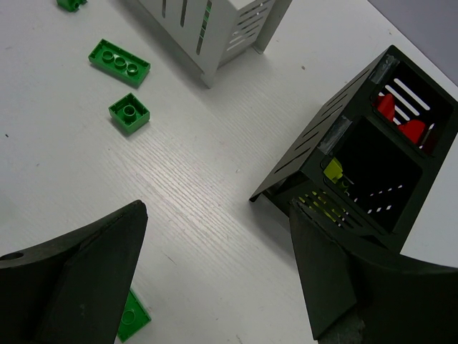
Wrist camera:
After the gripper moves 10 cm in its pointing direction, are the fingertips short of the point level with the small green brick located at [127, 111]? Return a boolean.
True
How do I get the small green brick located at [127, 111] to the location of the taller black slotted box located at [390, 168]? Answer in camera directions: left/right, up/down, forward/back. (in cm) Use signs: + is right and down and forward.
[27.4, 6.6, -4.5]
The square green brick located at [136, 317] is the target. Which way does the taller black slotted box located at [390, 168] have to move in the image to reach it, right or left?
left
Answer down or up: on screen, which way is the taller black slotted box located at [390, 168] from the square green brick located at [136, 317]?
up
